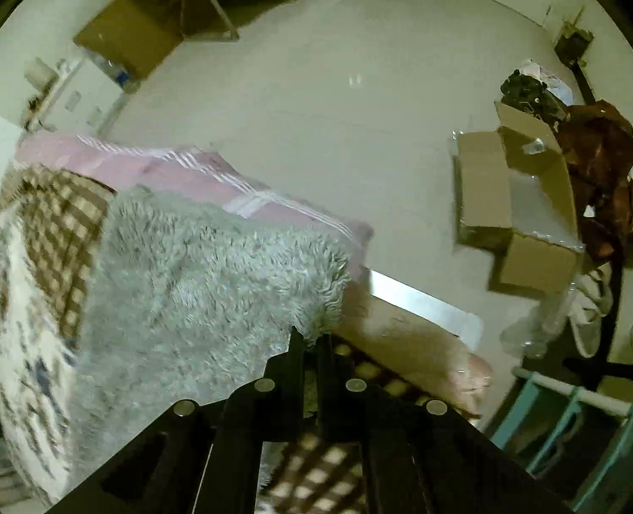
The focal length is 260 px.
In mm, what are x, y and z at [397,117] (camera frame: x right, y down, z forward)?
(227, -389, 622)

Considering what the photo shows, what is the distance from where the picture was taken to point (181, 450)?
0.044 metres

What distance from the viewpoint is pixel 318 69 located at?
2.281 feet

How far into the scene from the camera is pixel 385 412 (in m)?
0.061

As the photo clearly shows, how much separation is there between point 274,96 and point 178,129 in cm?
35.5

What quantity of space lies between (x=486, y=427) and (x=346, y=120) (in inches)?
34.85

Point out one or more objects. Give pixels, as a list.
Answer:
- pink sheet [151,167]

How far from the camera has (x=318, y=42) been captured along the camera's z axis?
2.369ft

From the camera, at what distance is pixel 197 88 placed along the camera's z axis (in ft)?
2.503

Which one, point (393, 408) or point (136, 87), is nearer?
point (393, 408)

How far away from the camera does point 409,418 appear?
61mm

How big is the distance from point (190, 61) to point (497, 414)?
1.649 metres

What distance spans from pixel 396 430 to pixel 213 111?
3.064 feet

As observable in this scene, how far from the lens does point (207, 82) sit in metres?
0.760

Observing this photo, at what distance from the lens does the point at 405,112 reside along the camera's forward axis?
2.035 feet

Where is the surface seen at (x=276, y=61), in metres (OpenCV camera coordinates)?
(-0.138, -0.704, 0.730)

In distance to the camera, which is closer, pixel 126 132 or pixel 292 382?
pixel 292 382

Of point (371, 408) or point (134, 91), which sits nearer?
point (371, 408)
